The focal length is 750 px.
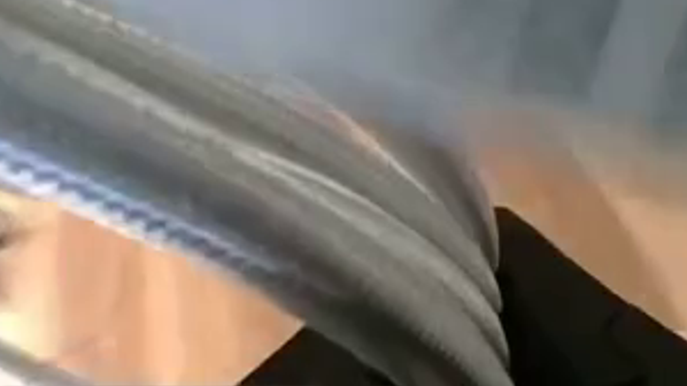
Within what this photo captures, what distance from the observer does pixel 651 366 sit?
0.06 meters

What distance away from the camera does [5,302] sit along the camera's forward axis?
0.46 meters

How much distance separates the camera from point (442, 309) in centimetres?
7.3

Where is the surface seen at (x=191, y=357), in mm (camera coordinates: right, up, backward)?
(-73, -79, -378)

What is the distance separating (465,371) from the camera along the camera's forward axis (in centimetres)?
6.9

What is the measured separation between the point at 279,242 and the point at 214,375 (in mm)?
317

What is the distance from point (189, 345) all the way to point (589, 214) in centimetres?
20.4

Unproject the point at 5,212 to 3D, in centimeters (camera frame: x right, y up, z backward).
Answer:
(-21.7, -1.1, -49.7)

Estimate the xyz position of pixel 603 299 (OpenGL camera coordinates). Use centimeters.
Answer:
(2.6, -1.1, -7.5)

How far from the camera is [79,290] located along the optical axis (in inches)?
17.18

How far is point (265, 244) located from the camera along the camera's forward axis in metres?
0.07

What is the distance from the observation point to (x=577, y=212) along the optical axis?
32.0 cm

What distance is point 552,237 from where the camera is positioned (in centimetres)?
32.1

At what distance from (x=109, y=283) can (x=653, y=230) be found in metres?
0.29

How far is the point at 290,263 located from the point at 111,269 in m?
0.39

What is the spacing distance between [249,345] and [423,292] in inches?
12.00

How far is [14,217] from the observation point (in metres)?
0.49
